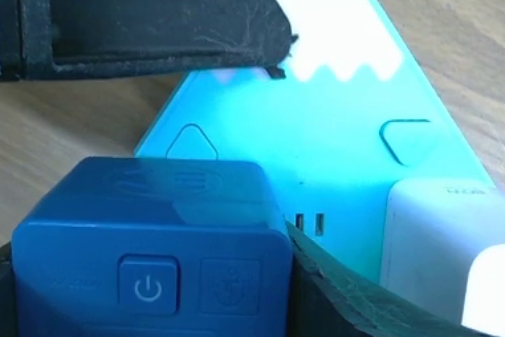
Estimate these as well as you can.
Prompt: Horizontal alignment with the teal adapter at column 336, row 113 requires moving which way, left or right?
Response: right

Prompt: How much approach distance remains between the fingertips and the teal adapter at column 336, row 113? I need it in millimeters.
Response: 34 mm

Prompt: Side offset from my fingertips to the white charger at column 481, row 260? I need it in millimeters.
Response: right by 68 mm

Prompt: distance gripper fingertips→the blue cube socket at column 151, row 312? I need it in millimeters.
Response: 42 mm

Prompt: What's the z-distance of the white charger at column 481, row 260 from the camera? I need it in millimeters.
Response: 107 mm

